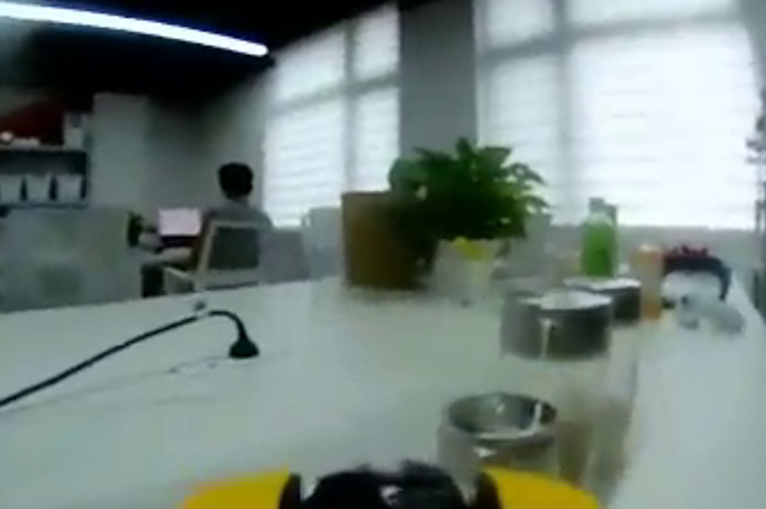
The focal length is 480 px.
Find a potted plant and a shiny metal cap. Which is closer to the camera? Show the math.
Potted plant: at (467, 198), depth ≈ 106.3 cm
Shiny metal cap: at (564, 323), depth ≈ 20.3 cm
Depths: 20.3 < 106.3
Answer: shiny metal cap
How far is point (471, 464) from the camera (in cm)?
15.4
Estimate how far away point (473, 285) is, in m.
0.992
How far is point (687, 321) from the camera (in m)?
0.686
